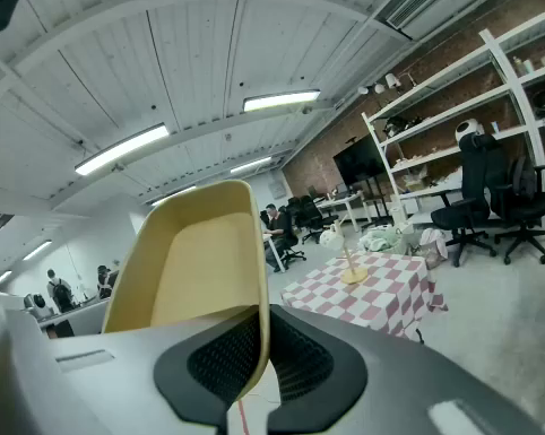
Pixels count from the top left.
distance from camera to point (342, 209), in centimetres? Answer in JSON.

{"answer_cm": 449.7}

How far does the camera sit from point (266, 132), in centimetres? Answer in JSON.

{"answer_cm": 396.1}

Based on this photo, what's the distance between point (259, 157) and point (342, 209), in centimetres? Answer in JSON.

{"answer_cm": 277.8}

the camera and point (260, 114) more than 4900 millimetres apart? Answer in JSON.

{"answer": false}

